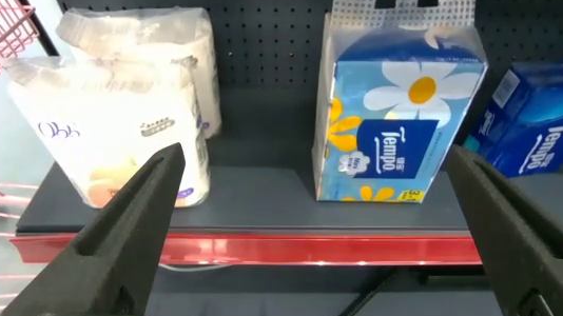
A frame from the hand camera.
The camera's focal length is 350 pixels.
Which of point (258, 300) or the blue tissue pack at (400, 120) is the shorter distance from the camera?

The blue tissue pack at (400, 120).

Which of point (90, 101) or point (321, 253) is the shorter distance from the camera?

Point (90, 101).

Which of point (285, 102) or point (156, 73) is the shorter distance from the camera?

Point (156, 73).

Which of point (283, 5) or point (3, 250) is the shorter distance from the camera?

Point (283, 5).

